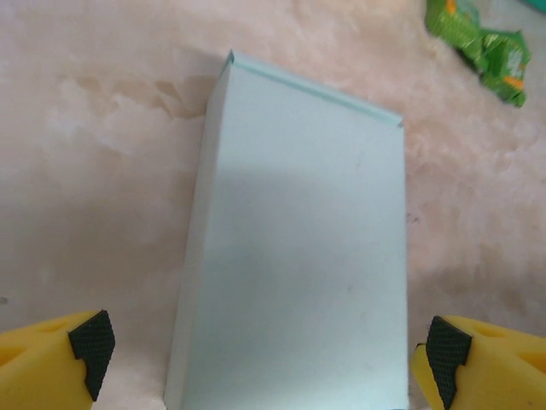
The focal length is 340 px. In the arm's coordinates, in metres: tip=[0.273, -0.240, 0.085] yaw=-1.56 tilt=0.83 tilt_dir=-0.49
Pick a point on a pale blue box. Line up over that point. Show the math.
Pale blue box: pixel (293, 313)
Where the gripper would land: (227, 321)
Error right in the picture: about 0.027 m
Error up in the picture: about 0.003 m
Picture right, in the arm's axes = (cos(yaw), sin(yaw)) = (cos(-1.56), sin(-1.56)) = (0.011, -1.000)
Picture up, in the arm's axes = (-sin(yaw), cos(yaw)) = (1.000, 0.011)
Move = error right * picture right + error up * picture up = 0.027 * (0.011, -1.000) + 0.003 * (1.000, 0.011) = (0.003, -0.027) m
New position = tip + move = (0.273, -0.240) + (0.003, -0.027) = (0.276, -0.267) m
Distance to move = sqrt(0.003^2 + (-0.027)^2) = 0.027 m
Lined up before moving (within 0.02 m)? 0.027 >= 0.02, so no
